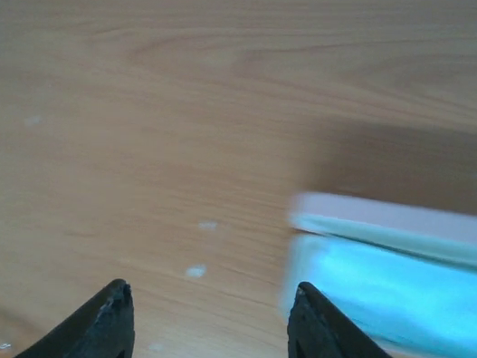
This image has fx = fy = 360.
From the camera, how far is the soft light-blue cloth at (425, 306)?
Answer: 0.238 m
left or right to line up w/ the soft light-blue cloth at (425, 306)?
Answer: Right
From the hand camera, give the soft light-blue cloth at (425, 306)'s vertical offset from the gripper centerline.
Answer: Down 0.117 m
